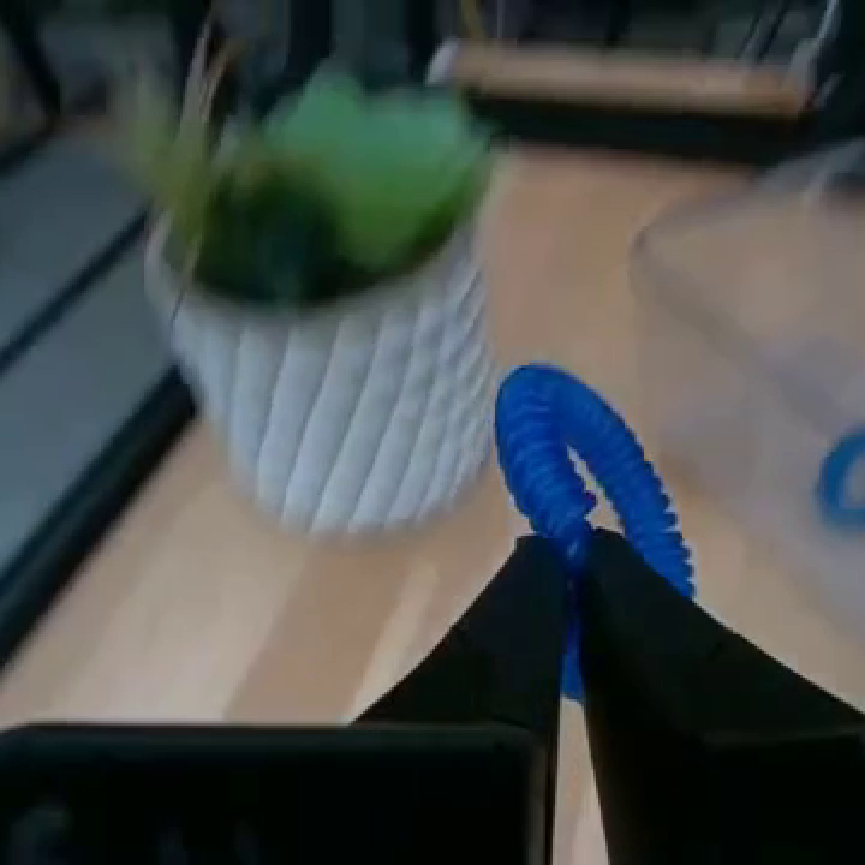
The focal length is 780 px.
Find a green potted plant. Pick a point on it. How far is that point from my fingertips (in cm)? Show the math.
Where the fingertips would meet: pixel (569, 576), depth ≈ 11.0 cm
Green potted plant: pixel (315, 296), depth ≈ 26.8 cm
Forward = object depth - fingertip depth = 26.8 - 11.0 = 15.8 cm
Right of the fingertips ≈ -7.2 cm
Down from the fingertips ≈ -6.9 cm
Straight-line distance = sqrt(forward^2 + right^2 + down^2) = sqrt(15.8^2 + (-7.2)^2 + (-6.9)^2) = 18.7 cm
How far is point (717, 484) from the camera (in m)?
0.365
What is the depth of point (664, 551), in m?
0.134
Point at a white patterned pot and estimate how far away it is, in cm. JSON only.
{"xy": [342, 385], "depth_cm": 28.6}
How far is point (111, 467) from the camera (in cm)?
37.2
